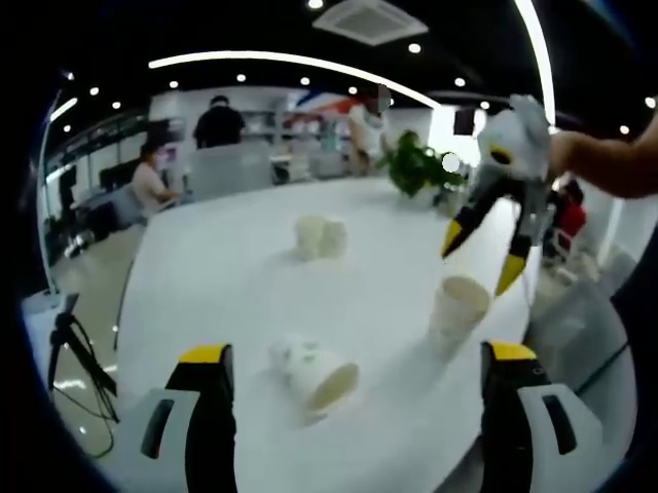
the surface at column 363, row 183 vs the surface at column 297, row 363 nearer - the surface at column 297, row 363
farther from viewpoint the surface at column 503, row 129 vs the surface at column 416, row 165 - the surface at column 416, row 165
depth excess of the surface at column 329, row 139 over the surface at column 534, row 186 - 449.1 cm
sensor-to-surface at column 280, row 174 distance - 267.8 cm
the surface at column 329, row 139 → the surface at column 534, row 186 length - 524.0 cm
